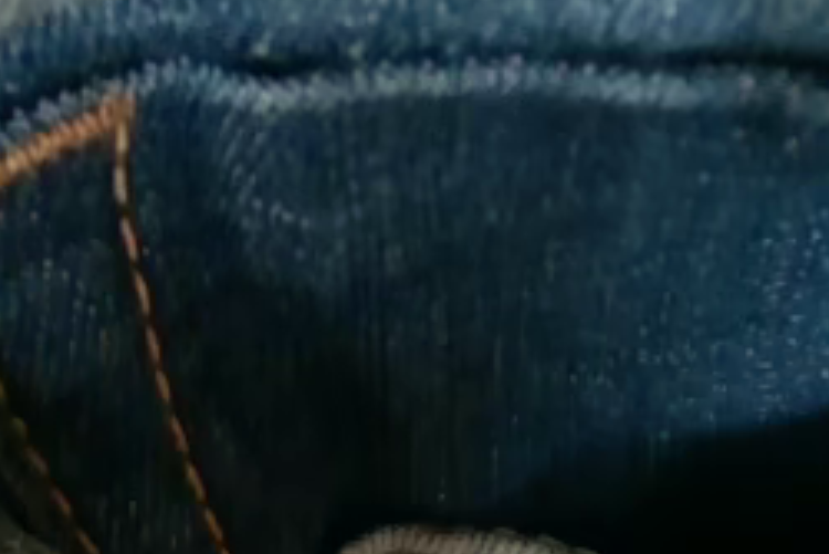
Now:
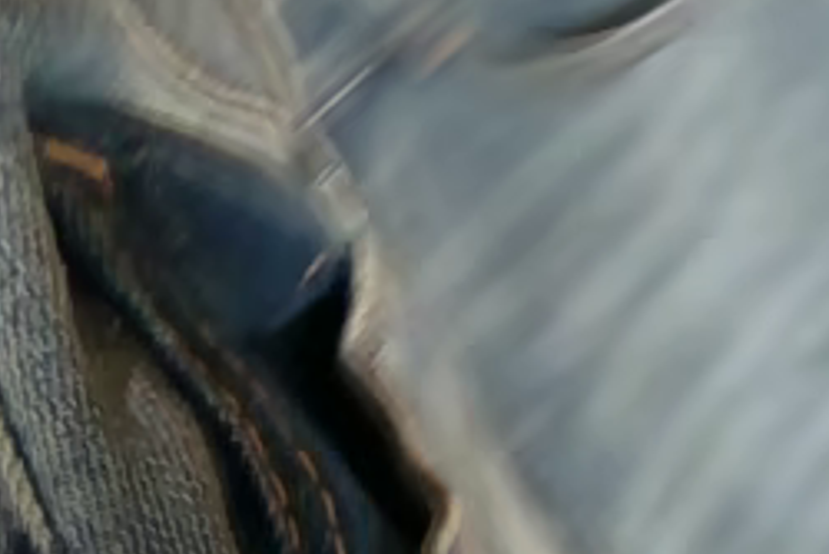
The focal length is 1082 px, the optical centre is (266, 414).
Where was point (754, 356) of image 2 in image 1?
out of view
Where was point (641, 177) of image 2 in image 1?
out of view
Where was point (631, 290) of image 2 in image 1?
out of view
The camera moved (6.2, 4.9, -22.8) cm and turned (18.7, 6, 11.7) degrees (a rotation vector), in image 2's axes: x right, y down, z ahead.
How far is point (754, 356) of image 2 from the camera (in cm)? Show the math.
Same point in image 1: out of view, so can't triangulate
Depth ~ 32.0 cm
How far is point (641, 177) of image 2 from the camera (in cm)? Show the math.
Same point in image 1: out of view, so can't triangulate
Depth ~ 30.1 cm
